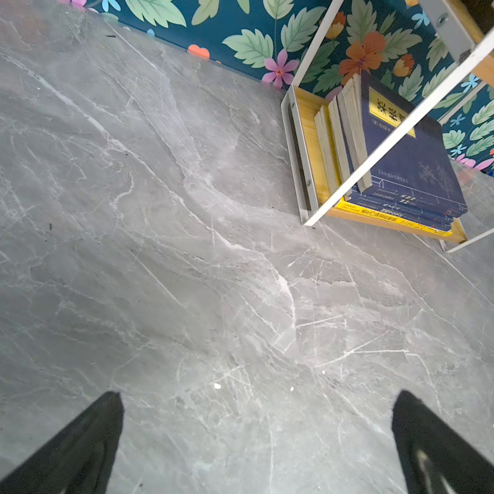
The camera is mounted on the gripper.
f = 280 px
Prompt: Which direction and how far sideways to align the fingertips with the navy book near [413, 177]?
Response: Just about 19 centimeters right.

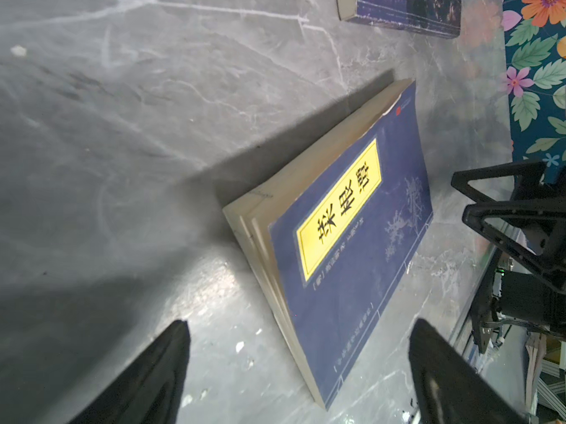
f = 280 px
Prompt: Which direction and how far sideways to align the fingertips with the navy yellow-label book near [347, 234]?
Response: Just about 3 centimeters right.

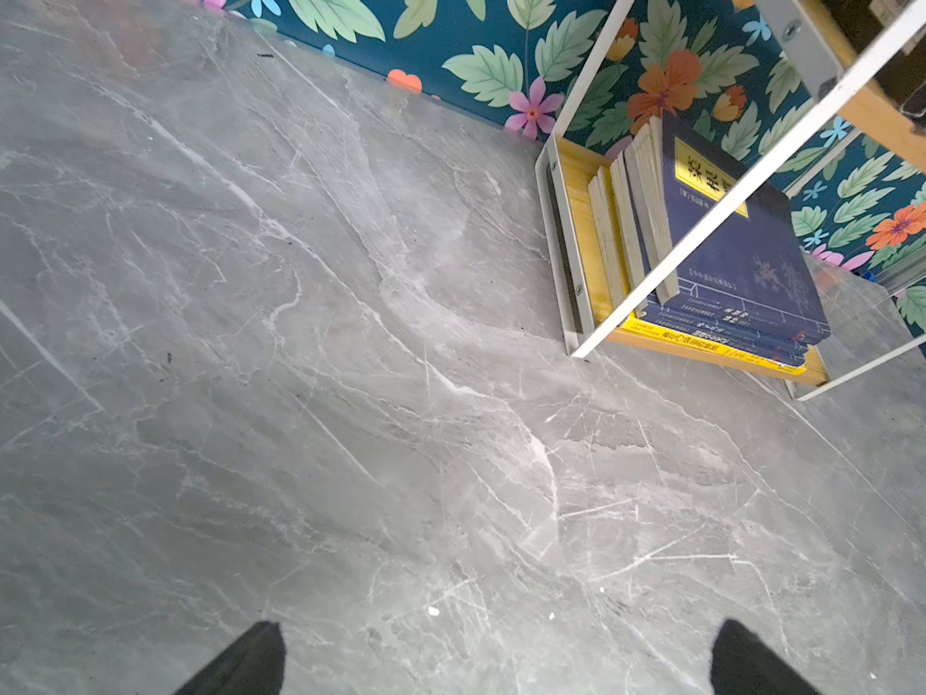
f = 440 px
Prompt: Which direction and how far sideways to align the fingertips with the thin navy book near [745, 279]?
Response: Just about 19 centimeters right.

